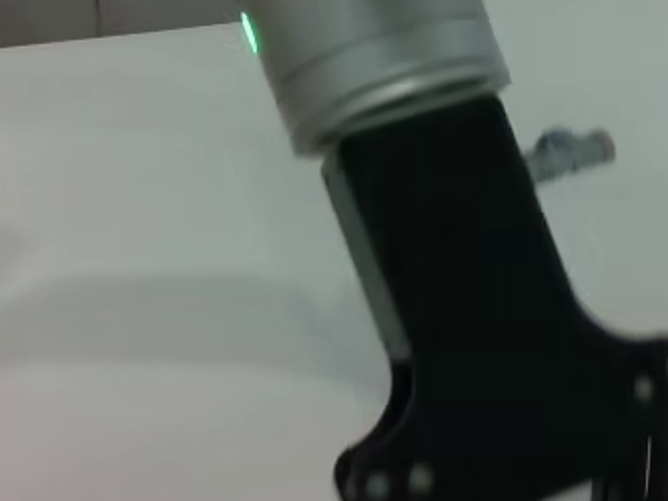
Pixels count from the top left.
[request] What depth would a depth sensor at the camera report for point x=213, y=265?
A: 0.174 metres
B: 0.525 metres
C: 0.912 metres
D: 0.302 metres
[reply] B
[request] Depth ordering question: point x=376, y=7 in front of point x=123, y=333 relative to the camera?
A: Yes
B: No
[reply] A
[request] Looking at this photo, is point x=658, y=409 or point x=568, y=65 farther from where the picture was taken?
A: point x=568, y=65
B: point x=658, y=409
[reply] A
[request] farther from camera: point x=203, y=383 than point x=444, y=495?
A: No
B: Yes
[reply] B
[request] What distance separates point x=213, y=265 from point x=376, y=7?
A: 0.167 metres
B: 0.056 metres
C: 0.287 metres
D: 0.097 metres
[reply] C
